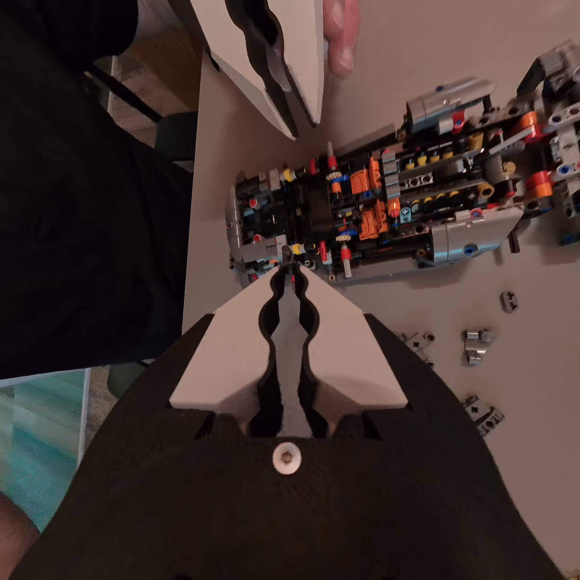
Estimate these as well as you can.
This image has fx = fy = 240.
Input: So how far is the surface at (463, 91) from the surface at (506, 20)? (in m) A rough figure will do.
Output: 0.10
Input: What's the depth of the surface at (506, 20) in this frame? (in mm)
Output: 185
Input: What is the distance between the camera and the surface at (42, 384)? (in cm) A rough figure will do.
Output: 178
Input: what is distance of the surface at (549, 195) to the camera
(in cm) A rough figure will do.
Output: 15
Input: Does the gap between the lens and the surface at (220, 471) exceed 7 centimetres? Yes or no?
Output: No
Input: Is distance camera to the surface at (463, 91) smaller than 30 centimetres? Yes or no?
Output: Yes
